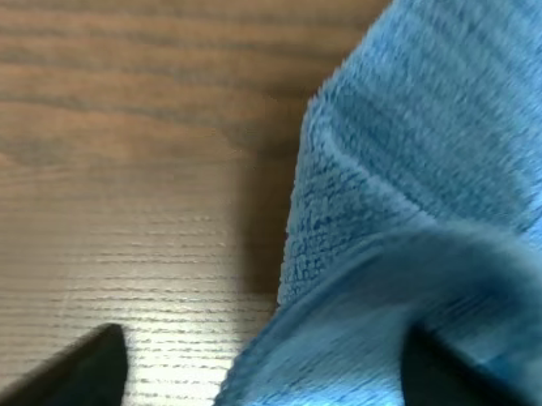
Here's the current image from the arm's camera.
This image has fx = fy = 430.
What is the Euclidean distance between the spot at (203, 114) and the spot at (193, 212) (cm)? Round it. 4 cm
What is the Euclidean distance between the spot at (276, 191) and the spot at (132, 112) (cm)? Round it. 6 cm
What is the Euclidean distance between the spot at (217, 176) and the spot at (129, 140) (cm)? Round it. 3 cm
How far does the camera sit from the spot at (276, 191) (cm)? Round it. 15 cm
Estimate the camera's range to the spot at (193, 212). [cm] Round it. 15 cm
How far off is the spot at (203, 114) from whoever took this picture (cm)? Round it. 15 cm
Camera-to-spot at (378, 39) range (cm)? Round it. 14 cm
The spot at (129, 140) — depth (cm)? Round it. 15 cm
